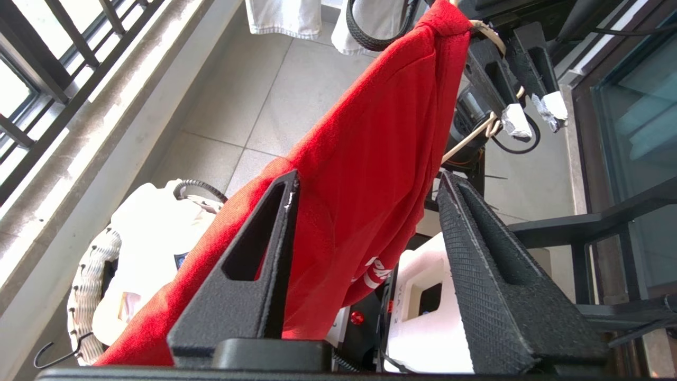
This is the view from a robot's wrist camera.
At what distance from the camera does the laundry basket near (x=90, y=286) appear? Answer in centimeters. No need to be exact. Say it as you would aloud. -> sixty-seven centimetres
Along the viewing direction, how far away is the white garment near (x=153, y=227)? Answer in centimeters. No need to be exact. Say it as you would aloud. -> sixty-eight centimetres
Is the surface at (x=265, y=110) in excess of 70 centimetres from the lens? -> yes
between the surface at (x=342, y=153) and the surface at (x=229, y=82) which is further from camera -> the surface at (x=229, y=82)
